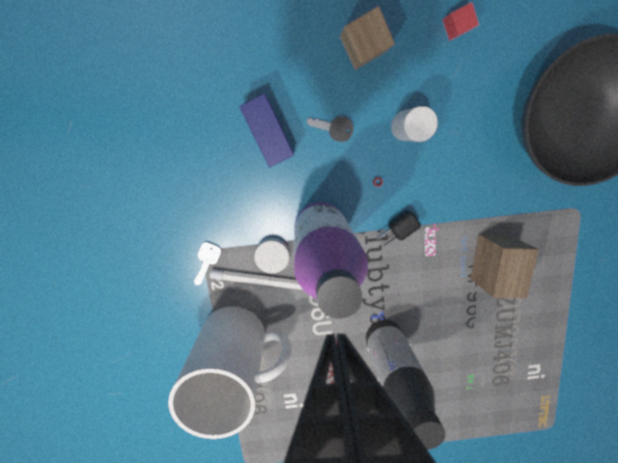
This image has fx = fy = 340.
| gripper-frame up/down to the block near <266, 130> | up by 8.1 cm |
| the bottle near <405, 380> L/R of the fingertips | right |
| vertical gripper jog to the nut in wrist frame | up by 2.5 cm |
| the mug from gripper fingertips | 21.3 cm |
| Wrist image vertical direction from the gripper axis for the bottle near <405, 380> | down |
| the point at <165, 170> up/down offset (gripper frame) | up by 4.0 cm |
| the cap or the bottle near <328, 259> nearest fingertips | the bottle |
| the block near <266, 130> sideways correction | left by 4.7 cm |
